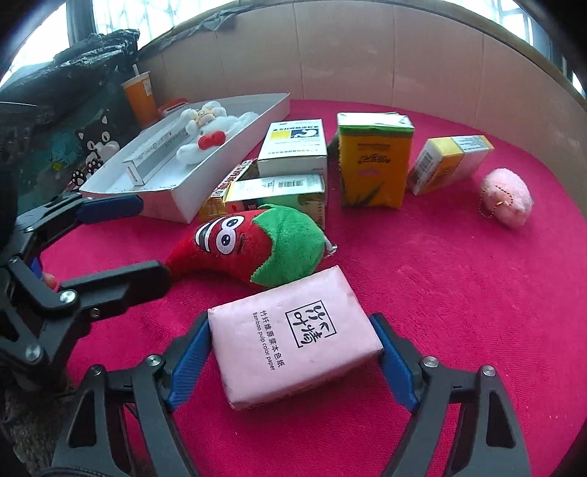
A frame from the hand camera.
Tell me the distance between the spot at pixel x=115, y=277 and the spot at pixel x=208, y=106. [metres] Digits only.
0.288

Tell me the distance between the spot at pixel x=283, y=208 and the spot at pixel x=283, y=300. [metres] Digits only.
0.053

Tell me the distance between the spot at pixel x=476, y=262 and the spot at pixel x=372, y=425. [metres] Digits only.
0.135

Determine whether the spot at pixel x=476, y=262 or the spot at pixel x=283, y=300 is closer to the camera.
spot at pixel x=283, y=300

which is nearer, the spot at pixel x=208, y=106 or the spot at pixel x=115, y=277
spot at pixel x=115, y=277

